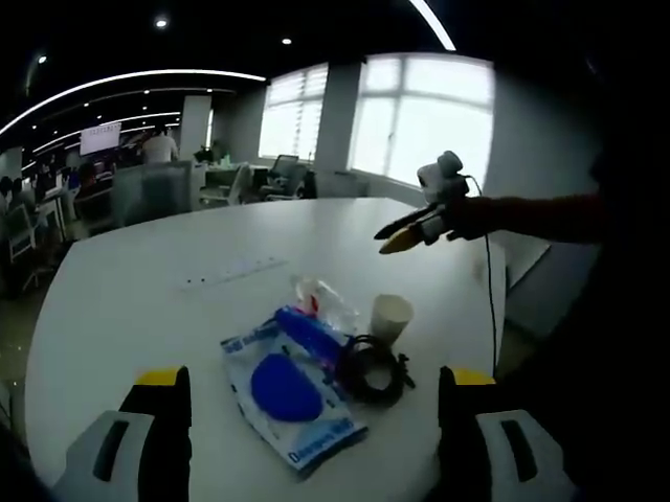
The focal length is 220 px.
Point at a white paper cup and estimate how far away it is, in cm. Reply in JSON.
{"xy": [392, 311], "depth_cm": 33.4}
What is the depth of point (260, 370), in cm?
27.1
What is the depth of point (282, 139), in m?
3.592
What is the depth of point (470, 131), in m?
1.519
